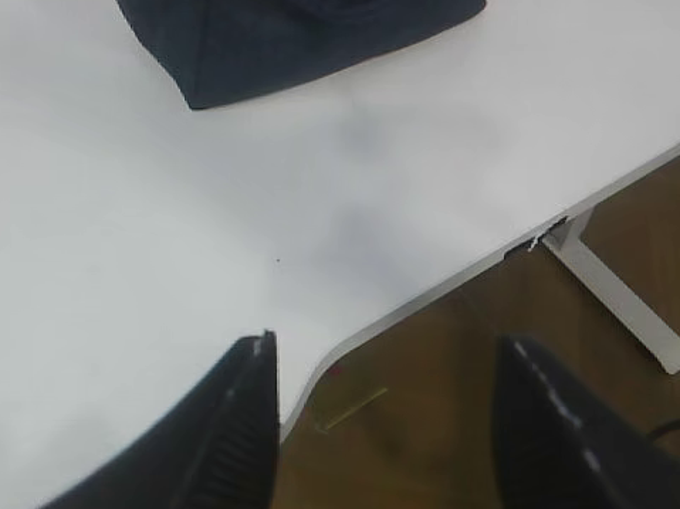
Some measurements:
How far back from the lens is the white table leg (mm)? Just the number.
Answer:
1358
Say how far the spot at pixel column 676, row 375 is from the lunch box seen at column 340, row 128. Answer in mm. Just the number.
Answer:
No lunch box visible
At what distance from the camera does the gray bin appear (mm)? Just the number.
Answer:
Not in the image
